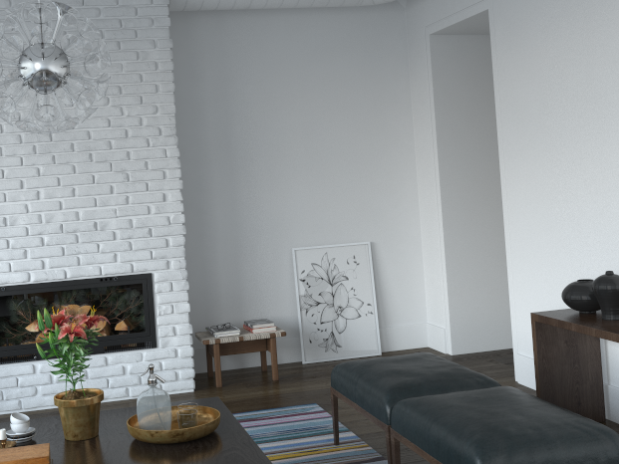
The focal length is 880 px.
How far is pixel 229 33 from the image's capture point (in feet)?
22.0

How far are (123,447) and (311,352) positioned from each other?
3.46 metres

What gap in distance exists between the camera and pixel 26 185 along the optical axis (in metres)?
5.75

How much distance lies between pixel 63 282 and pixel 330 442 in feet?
7.22

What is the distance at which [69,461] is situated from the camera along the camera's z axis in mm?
3355

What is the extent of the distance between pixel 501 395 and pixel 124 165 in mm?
3208

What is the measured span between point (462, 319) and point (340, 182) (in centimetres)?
139

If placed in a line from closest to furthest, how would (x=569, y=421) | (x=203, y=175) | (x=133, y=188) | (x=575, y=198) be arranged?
(x=569, y=421)
(x=575, y=198)
(x=133, y=188)
(x=203, y=175)

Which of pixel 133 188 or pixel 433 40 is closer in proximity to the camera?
pixel 133 188

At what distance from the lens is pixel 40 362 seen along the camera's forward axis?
584 cm

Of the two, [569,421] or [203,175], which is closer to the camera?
[569,421]

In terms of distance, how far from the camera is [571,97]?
5.01 meters

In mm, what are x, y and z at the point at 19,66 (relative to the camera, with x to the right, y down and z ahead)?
(-1186, -677, 3510)

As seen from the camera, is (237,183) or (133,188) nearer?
(133,188)

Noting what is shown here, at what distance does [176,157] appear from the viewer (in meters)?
6.04

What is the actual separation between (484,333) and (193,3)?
331cm

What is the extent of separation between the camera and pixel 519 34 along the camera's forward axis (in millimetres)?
5466

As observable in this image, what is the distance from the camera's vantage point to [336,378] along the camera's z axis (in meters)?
4.61

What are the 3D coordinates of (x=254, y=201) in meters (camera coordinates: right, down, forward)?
(-0.42, -0.23, 6.80)

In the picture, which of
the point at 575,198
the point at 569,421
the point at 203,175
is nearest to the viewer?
the point at 569,421

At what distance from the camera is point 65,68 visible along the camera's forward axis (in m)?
3.54

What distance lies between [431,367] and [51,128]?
2082 mm

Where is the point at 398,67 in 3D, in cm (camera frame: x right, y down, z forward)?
(71, -132, 709)
